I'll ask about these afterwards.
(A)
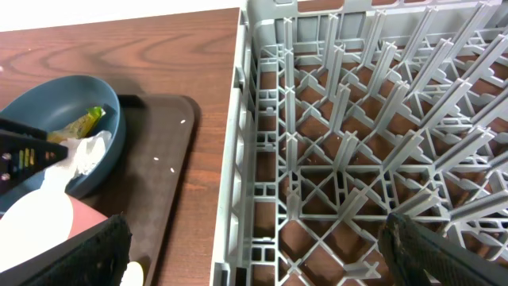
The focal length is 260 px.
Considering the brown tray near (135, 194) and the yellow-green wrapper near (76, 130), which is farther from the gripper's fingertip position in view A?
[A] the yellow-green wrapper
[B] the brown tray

A

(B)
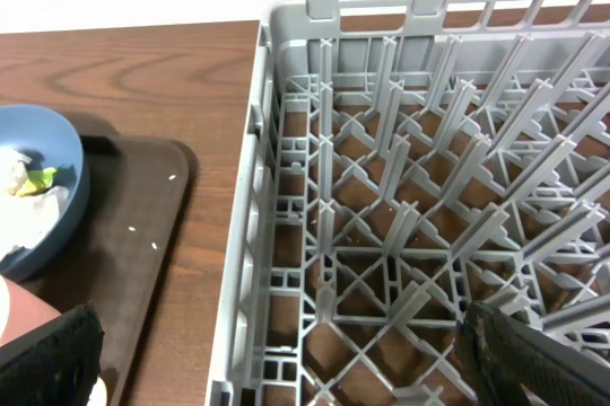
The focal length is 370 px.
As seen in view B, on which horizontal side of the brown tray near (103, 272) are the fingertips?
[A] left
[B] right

B

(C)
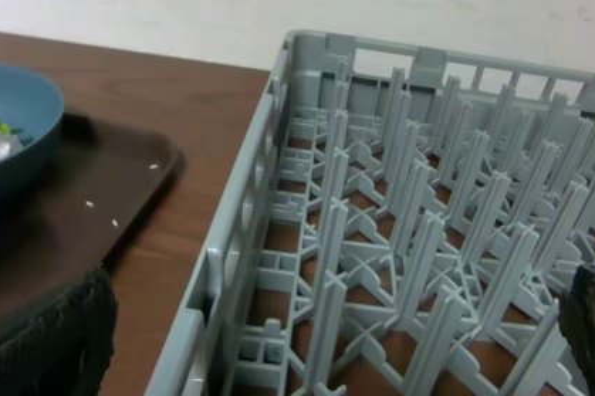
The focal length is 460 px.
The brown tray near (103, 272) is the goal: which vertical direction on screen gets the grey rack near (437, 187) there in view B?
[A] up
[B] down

B

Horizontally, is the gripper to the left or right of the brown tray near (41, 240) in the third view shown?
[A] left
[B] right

B

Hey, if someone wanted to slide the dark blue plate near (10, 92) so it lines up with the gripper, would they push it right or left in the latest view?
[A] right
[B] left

A

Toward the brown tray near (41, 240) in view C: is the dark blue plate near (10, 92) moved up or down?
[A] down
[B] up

A

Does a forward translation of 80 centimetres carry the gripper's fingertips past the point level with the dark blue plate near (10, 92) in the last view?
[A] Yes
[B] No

A

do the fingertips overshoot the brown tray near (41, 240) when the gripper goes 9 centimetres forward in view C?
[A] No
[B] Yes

A

